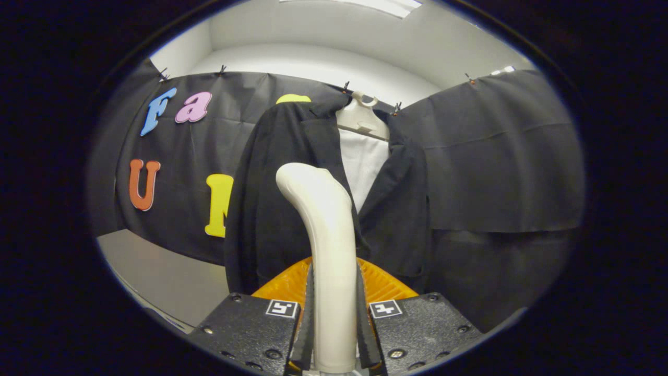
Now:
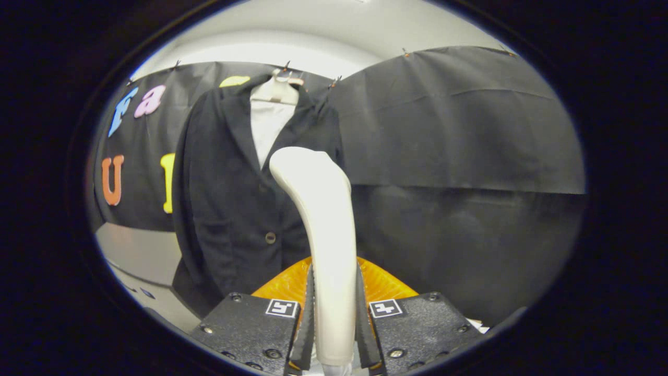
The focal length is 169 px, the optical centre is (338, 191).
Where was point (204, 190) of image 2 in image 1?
[276, 245]
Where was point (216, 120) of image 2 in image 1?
[294, 147]
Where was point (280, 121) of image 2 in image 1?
[374, 160]
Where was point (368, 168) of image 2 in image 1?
[442, 212]
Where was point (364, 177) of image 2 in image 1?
[438, 221]
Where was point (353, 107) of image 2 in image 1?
[423, 142]
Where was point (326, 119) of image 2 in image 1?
[418, 161]
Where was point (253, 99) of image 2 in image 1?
[340, 126]
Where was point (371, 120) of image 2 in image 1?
[445, 158]
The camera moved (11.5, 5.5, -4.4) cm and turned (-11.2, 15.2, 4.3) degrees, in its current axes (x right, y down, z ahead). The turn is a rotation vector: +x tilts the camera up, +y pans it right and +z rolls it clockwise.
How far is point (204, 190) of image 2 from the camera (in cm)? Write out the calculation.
Match in image 1: (276, 245)
Lens distortion: too large to triangulate
Depth by eye ~ 23.9 cm
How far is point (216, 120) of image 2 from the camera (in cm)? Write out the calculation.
Match in image 1: (294, 147)
Lens distortion: too large to triangulate
Depth by eye ~ 24.2 cm
